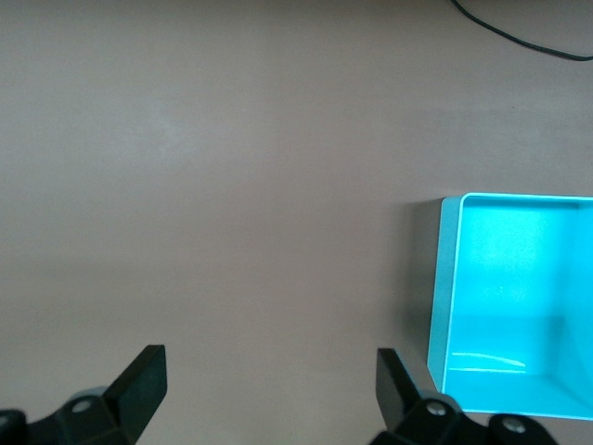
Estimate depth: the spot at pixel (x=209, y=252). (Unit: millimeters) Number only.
610

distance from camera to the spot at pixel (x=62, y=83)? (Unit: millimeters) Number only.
587

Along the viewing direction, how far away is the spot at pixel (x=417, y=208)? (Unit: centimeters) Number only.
58.7

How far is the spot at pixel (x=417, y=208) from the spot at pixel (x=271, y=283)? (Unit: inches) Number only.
10.7

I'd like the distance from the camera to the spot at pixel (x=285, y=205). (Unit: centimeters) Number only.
59.5

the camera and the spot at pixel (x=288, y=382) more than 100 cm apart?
No

